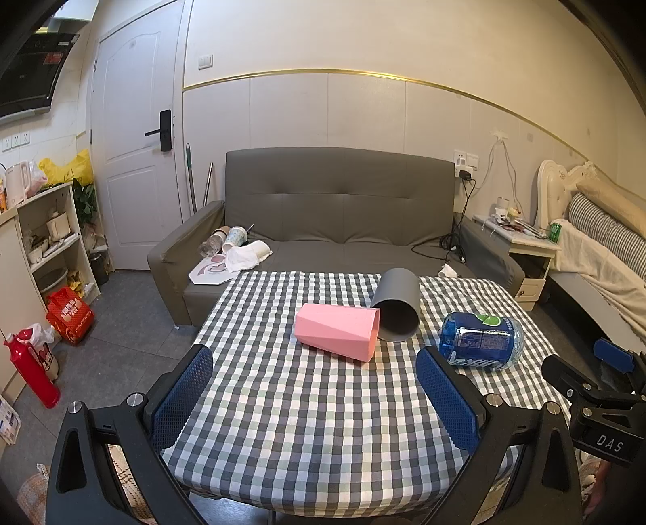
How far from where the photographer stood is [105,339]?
926 millimetres

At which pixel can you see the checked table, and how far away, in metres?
(323, 423), 0.217 metres

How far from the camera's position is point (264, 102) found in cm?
100.8

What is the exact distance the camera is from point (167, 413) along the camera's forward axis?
64 mm

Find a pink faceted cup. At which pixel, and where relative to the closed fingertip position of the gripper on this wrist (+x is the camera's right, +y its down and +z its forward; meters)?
(337, 336), offset (0.027, 0.030, 0.134)

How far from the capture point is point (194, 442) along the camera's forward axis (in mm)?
183

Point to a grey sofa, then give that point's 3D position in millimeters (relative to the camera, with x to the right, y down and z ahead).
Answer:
[334,225], at (103, -239, 1158)

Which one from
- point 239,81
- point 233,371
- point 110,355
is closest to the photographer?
point 233,371

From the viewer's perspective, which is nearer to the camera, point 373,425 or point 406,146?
point 373,425

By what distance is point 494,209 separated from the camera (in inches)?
46.88

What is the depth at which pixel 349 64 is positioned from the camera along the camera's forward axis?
881 mm

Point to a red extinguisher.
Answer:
[30,368]

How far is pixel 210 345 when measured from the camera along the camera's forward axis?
308 mm

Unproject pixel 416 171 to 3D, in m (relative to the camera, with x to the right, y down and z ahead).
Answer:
(0.498, -0.505, 1.052)

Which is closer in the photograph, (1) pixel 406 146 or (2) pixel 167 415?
(2) pixel 167 415

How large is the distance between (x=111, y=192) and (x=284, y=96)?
1.325 m

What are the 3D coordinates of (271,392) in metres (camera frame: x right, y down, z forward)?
(-0.046, 0.126, 0.248)

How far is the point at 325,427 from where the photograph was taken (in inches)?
8.35

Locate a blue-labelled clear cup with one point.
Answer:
(480, 345)

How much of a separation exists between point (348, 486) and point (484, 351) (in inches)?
8.39

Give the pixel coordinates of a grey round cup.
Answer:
(397, 304)

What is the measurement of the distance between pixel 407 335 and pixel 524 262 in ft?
4.525

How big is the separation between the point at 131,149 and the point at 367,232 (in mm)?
1521
